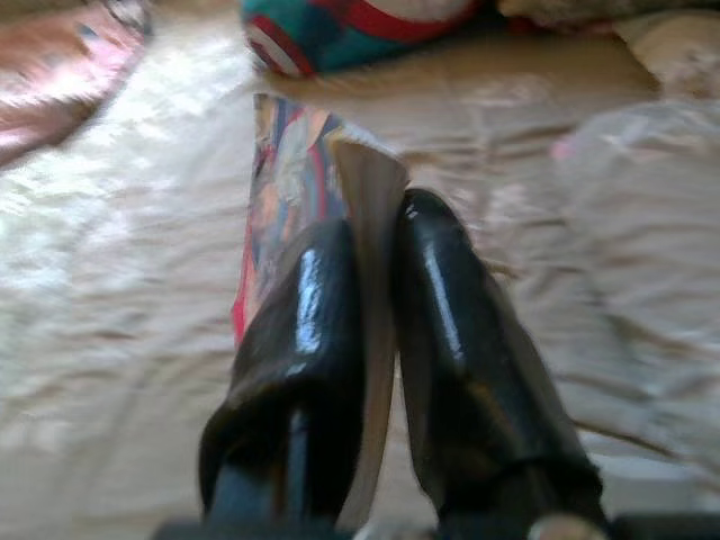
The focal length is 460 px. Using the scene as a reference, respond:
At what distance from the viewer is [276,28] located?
2.545 ft

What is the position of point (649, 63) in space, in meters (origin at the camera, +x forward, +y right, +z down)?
(0.672, 0.448, -0.309)

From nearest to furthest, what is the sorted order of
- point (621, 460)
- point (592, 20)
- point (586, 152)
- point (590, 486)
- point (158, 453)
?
point (590, 486), point (621, 460), point (158, 453), point (586, 152), point (592, 20)

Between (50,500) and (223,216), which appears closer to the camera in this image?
(50,500)

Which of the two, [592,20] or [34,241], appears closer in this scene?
[34,241]

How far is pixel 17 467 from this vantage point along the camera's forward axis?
1.405ft

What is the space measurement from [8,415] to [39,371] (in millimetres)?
50

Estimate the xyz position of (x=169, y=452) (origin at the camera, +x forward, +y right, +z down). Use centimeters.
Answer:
(41.7, -17.4, 17.5)

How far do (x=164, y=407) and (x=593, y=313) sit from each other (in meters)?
0.442

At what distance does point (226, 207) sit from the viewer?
2.113 feet

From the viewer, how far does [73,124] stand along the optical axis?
84.5cm

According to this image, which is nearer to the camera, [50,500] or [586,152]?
[50,500]

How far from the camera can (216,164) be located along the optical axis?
715 millimetres

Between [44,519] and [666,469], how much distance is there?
1.705 feet

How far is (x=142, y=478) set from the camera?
405 mm

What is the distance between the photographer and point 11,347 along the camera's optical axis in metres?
0.525

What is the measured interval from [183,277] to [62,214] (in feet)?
0.908

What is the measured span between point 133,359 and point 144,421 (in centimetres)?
8.1

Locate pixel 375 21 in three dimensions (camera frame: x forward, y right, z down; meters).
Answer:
(0.773, 0.034, -0.425)

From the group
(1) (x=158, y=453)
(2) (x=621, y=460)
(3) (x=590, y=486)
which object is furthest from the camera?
(1) (x=158, y=453)

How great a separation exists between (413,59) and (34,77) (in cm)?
82.0

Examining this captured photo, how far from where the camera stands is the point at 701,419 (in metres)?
0.309

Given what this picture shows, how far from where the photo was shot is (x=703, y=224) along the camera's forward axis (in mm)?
378
